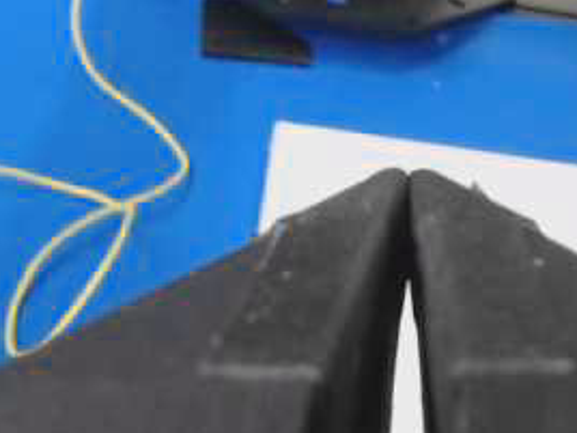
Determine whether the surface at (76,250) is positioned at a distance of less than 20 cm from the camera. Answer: No
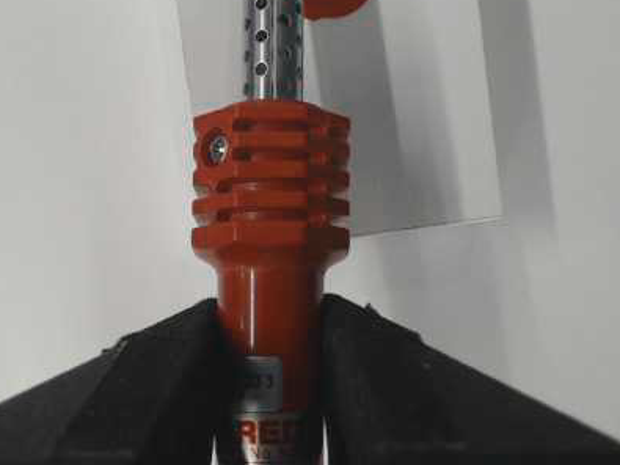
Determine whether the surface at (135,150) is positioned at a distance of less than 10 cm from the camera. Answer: No
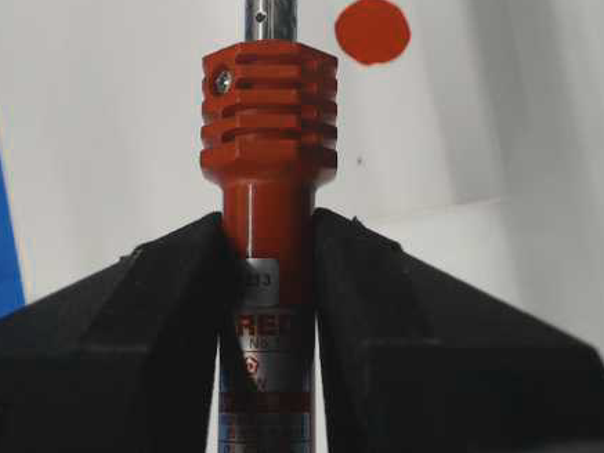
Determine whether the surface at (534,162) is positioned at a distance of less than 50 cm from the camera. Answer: Yes
